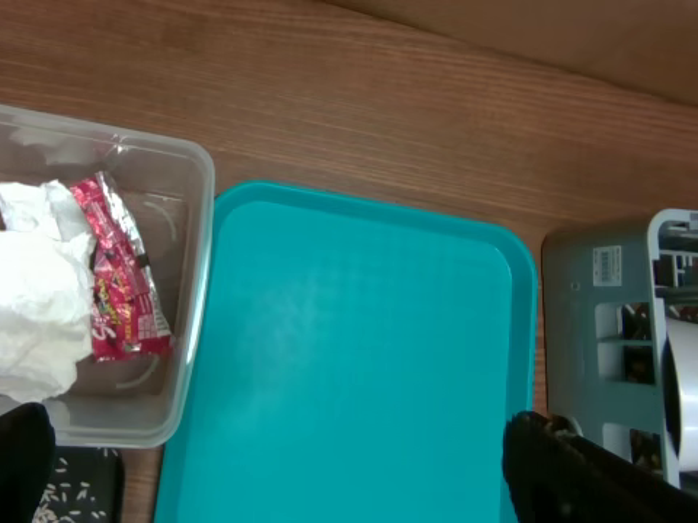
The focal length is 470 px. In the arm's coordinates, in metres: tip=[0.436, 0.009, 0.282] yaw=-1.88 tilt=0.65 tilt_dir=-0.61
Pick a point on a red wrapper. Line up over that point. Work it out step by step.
Red wrapper: pixel (131, 334)
Going straight down, the gripper lands at: (198, 361)
Error right in the picture ≈ -0.050 m
Error up in the picture ≈ 0.020 m
Picture right, in the arm's axes = (cos(yaw), sin(yaw)) = (cos(-1.88), sin(-1.88)) = (-0.304, -0.953)
Picture up, in the arm's axes = (-sin(yaw), cos(yaw)) = (0.953, -0.304)
Move = error right * picture right + error up * picture up = -0.050 * (-0.304, -0.953) + 0.020 * (0.953, -0.304) = (0.034, 0.042) m
Goal = tip + move = (0.436, 0.009) + (0.034, 0.042) = (0.470, 0.051) m
Distance to move = sqrt(0.034^2 + 0.042^2) = 0.054 m
Lined up to begin with (within 0.02 m)? 0.054 >= 0.02, so no
